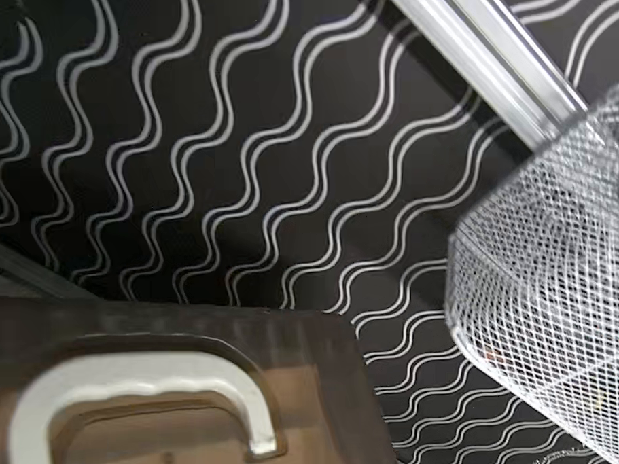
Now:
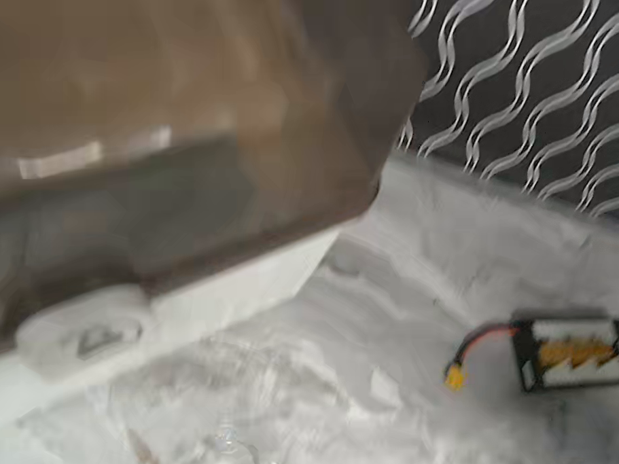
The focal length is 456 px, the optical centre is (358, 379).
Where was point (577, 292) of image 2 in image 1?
out of view
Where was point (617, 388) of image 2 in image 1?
out of view
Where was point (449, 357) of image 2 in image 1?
out of view
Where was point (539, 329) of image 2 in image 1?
out of view
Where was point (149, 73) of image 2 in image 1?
out of view
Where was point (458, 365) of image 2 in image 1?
out of view
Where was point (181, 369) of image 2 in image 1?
out of view
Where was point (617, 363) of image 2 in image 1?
out of view
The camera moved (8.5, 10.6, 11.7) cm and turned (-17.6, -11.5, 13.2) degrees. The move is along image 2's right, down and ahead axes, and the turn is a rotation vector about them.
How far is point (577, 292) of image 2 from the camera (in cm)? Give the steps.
In image 1: out of view, so can't triangulate
Estimated depth ≈ 50.3 cm
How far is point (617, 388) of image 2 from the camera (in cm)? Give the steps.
In image 1: out of view, so can't triangulate
Estimated depth ≈ 48.6 cm
